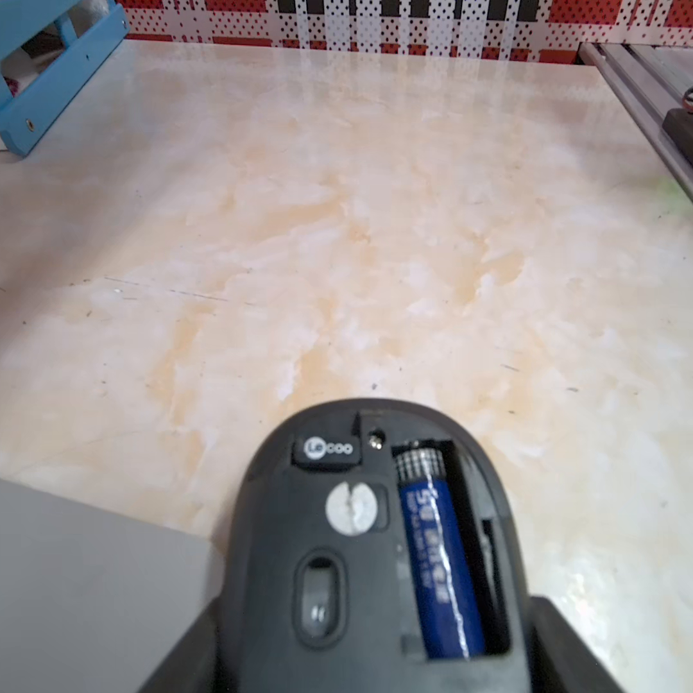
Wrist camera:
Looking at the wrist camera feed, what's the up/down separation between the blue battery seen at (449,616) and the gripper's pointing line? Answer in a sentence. Viewed through the wrist-mounted camera, the blue battery seen at (449,616) is displaced vertically from the gripper's boresight by 0.7 inches up.
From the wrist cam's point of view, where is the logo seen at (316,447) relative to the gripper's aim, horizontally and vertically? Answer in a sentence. In the wrist camera view, aligning the jaws with the logo seen at (316,447) takes a move of 0.5 inches left and 1.4 inches up.
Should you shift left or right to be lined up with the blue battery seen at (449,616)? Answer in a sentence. Relative to my fingers, the blue battery seen at (449,616) is on my right.
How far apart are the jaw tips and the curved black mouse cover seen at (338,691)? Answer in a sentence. From the fingertips, the distance to the curved black mouse cover seen at (338,691) comes to 1.1 inches.
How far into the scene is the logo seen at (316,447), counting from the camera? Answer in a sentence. The logo seen at (316,447) sits 3.6 inches from the camera.
